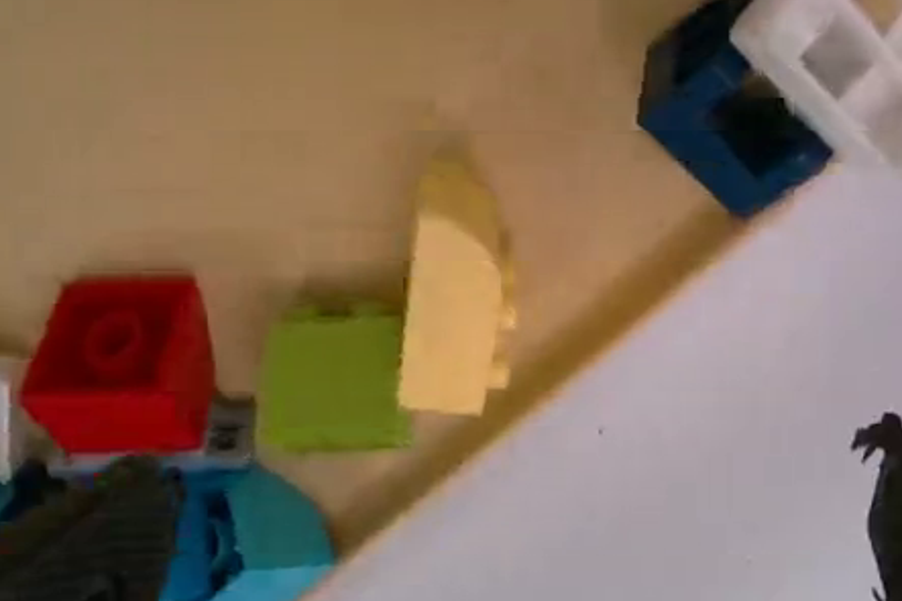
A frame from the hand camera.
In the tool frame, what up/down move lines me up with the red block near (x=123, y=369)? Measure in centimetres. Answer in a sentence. The up/down move of the end effector in its own frame that lines it up with the red block near (x=123, y=369) is 4.0cm down.
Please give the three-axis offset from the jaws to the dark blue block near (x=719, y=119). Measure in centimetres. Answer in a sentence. The move is 3.9cm to the right, 1.8cm up and 7.8cm forward.
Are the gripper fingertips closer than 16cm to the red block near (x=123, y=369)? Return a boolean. True
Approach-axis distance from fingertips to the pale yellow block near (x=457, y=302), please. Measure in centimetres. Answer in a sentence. The pale yellow block near (x=457, y=302) is 7.1cm ahead.
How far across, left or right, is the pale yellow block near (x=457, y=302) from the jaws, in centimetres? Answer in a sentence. That's 1.3cm to the left.
